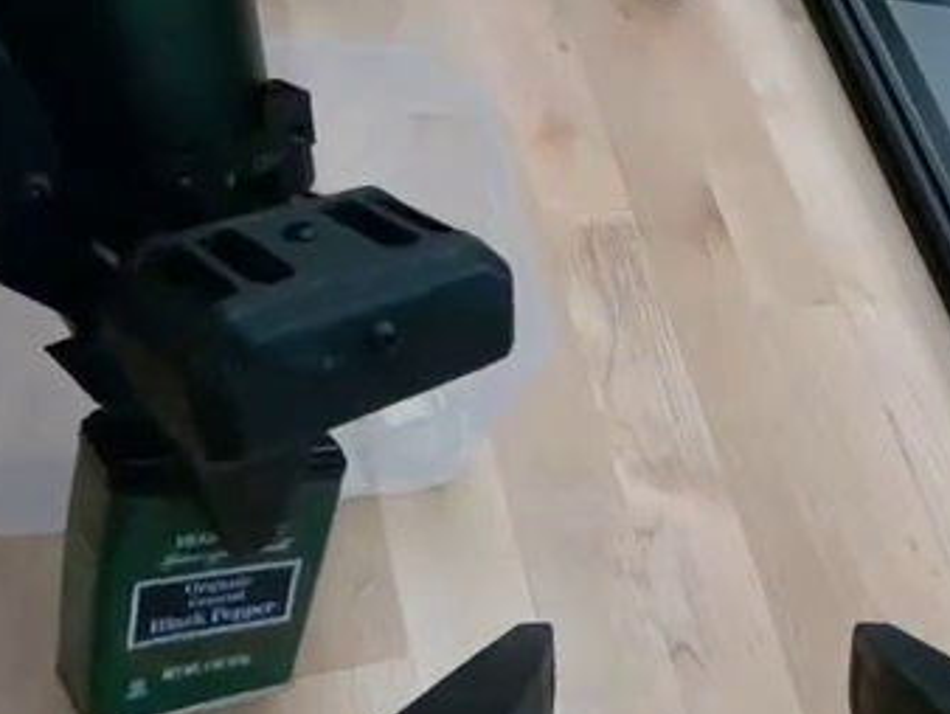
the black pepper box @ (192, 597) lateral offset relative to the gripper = 0.12 m left.
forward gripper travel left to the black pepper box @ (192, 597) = 0.11 m.
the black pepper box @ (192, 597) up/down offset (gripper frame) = 0.05 m down.
